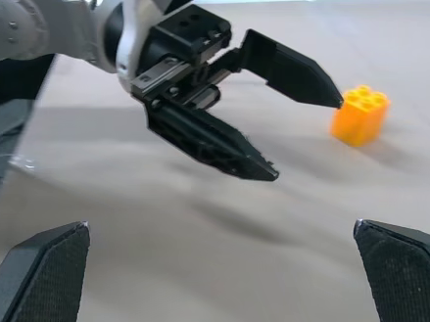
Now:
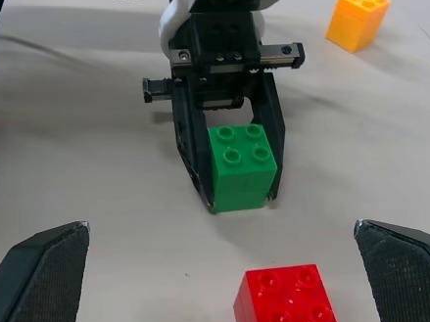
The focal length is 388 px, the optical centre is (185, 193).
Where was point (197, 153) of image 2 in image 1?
moved
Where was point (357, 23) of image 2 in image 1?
[356, 121]
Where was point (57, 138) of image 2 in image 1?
hidden
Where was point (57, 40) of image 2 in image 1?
[85, 138]
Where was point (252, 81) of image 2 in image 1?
moved
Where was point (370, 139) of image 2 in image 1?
hidden
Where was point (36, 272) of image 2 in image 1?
on the gripper
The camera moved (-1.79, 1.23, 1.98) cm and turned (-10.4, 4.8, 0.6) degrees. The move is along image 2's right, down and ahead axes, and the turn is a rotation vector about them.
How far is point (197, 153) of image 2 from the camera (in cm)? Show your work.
In image 1: it moved, so can't triangulate
Depth by eye ≈ 20.5 cm
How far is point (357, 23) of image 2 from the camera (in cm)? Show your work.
In image 1: (356, 121)
Lens distortion: small
Without the rotation = (356, 121) rotated by (10.4, -4.8, -0.6) degrees = (325, 47)
Parallax in x = 325 - 357 = -32 px
Pixels from centre = 325 - 185 = 140 px
Depth = (focal length × move right - pixels from centre × move ahead) / parallax = (388 × (-1.79) - 140 × 1.98) / (-32) = (-694.52 - 277.2) / (-32) = -971.72 / (-32) = 30.4 cm
